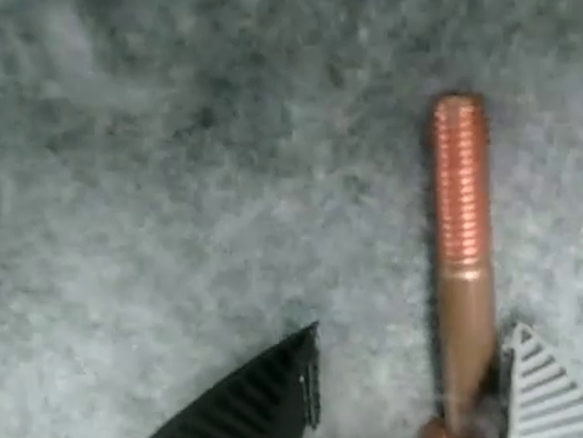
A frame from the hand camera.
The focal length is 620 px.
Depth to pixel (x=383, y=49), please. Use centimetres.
Roughly 10.4 centimetres.
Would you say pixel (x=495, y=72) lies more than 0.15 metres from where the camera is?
no
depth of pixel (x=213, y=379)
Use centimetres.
Close to 13.0 centimetres.
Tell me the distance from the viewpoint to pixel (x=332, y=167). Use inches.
Roughly 4.4 inches.
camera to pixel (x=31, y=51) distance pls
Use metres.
Its depth is about 0.113 metres.
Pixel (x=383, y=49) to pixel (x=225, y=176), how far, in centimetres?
Looks like 3.6 centimetres.
